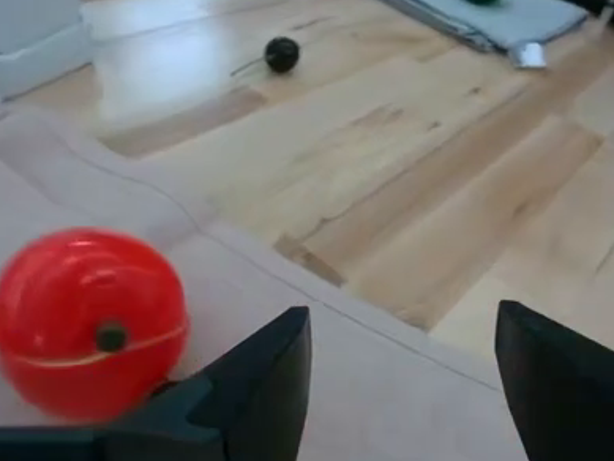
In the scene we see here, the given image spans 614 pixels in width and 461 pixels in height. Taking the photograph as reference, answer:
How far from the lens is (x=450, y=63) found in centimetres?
42.8

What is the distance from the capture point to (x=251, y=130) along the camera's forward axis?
0.32m

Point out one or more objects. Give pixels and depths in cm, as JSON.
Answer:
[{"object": "red tomato", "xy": [89, 324], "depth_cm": 15.0}, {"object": "dark berry", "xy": [281, 56], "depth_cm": 36.4}]

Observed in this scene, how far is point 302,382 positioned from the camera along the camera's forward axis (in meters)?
0.09

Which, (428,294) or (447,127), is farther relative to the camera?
(447,127)

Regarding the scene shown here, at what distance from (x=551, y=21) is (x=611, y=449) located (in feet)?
1.84

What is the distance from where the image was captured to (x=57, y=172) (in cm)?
25.9

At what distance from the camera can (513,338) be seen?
92 millimetres

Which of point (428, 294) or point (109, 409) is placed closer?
point (109, 409)

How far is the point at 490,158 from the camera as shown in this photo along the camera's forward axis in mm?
329

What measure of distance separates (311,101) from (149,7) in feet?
0.58

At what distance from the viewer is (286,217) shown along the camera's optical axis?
26.4 centimetres

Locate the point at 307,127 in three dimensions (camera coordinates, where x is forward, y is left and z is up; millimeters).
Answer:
(327, -1, 66)

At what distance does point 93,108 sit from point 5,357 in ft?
0.65

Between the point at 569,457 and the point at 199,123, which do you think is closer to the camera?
the point at 569,457

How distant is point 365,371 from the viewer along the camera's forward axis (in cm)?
19.8

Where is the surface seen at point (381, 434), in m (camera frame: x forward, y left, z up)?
(0.178, -0.026, -0.072)

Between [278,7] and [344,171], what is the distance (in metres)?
0.24
